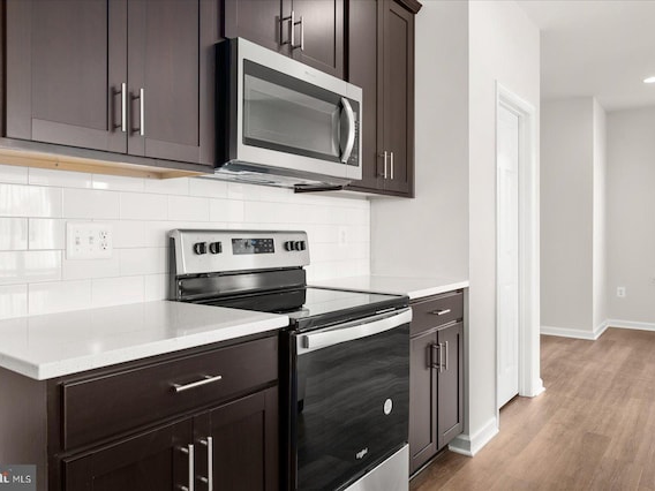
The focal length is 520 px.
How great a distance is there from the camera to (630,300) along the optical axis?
612cm

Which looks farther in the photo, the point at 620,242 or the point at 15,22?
the point at 620,242

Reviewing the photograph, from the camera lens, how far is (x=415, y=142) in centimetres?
288

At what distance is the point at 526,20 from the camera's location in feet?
11.5

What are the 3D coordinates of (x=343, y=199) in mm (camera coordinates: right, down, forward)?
(85, -249, 2844)

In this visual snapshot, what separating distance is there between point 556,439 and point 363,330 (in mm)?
1722

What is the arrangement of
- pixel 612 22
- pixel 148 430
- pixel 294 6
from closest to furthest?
pixel 148 430 < pixel 294 6 < pixel 612 22

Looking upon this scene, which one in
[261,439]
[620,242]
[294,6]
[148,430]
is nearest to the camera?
[148,430]

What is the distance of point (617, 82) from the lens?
16.5ft

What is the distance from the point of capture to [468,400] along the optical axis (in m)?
2.71

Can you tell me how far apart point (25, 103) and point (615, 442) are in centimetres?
314

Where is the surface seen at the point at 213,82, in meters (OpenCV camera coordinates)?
(-0.38, -0.54, 1.73)

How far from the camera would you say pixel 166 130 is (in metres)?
1.58

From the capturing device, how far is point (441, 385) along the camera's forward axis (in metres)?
2.49

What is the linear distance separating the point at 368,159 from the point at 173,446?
65.3 inches

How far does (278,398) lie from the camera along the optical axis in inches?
62.0

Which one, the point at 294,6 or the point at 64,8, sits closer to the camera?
the point at 64,8

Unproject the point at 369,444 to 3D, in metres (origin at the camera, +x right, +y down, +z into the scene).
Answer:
(0.15, 0.73, 1.92)

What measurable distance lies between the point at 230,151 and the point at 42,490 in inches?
42.5

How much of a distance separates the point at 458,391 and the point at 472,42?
181cm

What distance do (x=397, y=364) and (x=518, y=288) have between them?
1922mm

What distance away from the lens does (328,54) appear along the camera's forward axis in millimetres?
2256
